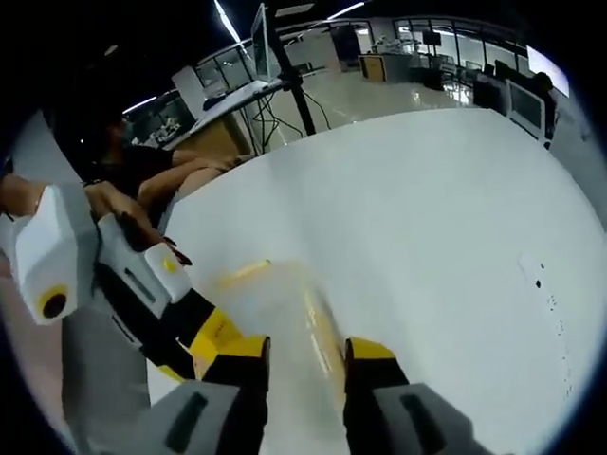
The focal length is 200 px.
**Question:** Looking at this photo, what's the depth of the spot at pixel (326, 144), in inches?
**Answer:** 15.6

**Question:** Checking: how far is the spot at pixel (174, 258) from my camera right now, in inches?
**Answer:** 3.6

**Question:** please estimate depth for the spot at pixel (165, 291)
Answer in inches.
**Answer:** 3.1

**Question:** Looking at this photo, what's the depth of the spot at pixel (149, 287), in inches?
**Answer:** 3.0

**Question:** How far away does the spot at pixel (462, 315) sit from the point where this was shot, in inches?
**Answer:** 5.7

